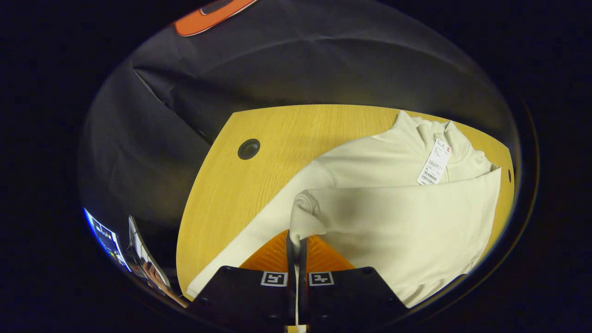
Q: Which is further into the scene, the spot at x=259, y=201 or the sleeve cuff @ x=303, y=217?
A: The spot at x=259, y=201
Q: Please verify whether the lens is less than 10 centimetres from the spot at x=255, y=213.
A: No
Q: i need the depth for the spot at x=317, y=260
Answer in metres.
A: Approximately 0.089 metres
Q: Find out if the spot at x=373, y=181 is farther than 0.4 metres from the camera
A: No
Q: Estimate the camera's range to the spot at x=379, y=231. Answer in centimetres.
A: Approximately 15.9 centimetres
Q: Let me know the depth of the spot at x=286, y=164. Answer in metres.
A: Approximately 0.265 metres
